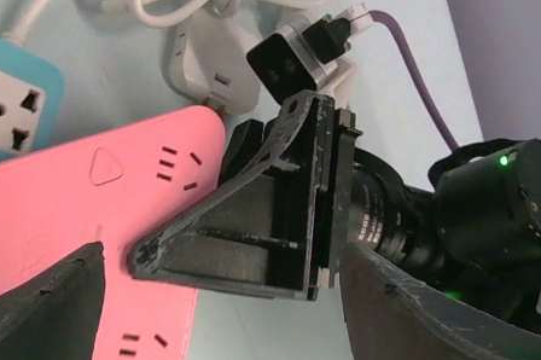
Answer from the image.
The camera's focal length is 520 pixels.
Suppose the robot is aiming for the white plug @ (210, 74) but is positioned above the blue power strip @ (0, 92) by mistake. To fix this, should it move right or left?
Right.
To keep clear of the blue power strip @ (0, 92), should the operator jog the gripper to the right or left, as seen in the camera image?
Right.
